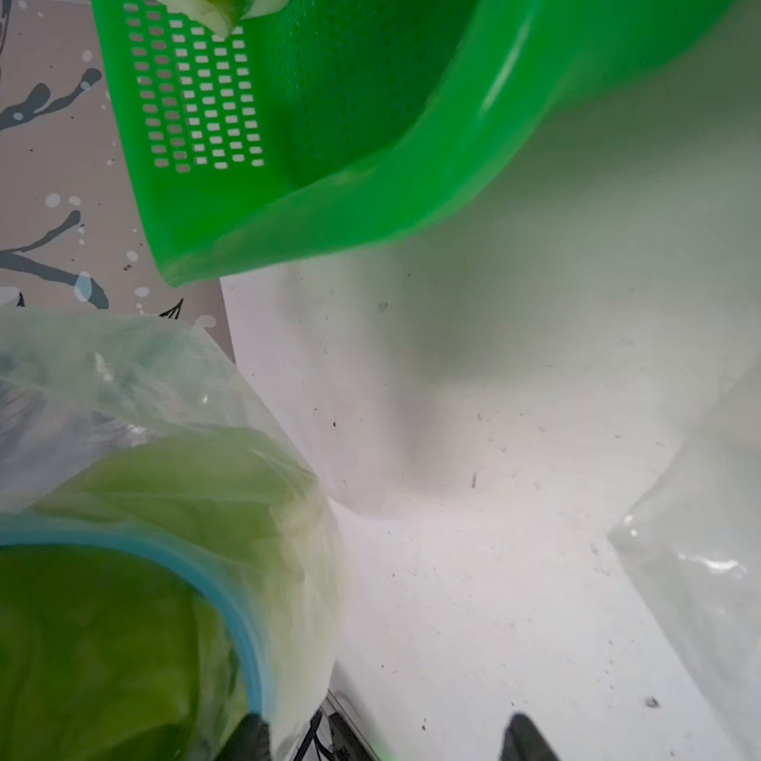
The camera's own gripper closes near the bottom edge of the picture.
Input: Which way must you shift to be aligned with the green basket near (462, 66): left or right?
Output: Right
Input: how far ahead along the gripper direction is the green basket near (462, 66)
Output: ~2.7 cm
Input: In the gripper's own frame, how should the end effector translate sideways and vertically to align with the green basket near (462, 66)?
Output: 1.1 cm to the right and 9.8 cm up
